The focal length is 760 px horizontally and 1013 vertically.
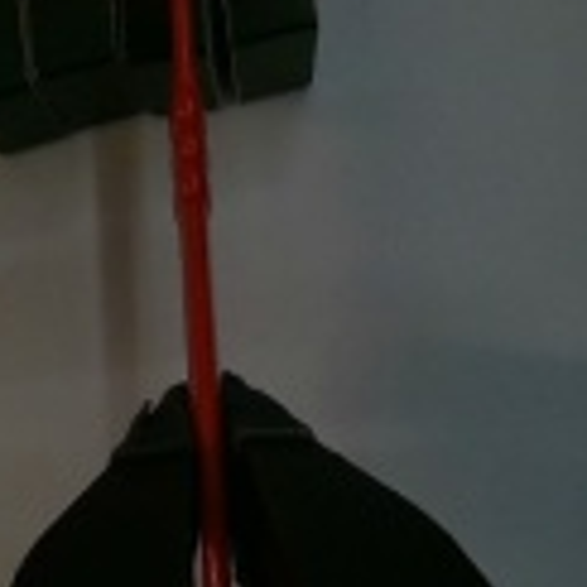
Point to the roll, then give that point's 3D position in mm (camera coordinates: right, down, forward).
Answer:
(55,2), at (-59, -54, 183)

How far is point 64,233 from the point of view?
8.43 inches

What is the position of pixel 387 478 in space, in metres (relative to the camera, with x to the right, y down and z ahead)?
(0.025, 0.038, 0.210)

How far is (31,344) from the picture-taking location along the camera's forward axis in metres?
0.211

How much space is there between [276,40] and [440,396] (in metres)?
0.084

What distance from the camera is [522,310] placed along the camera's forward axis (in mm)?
215

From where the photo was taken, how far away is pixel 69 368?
0.211 meters

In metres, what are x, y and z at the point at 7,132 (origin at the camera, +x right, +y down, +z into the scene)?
(-0.079, -0.034, 0.200)

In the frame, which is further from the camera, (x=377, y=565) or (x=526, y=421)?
(x=526, y=421)

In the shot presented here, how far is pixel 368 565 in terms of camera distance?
8.2 centimetres

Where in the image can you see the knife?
(180, 156)

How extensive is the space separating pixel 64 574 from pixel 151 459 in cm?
2.6

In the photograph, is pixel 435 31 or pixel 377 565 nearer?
pixel 377 565

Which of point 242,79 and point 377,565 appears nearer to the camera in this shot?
point 377,565

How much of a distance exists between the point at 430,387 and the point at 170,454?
0.394ft

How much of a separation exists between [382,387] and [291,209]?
0.045 m

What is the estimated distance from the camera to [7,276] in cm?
21.2

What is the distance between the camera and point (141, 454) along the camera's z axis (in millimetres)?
105

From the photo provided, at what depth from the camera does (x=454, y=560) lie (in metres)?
0.083
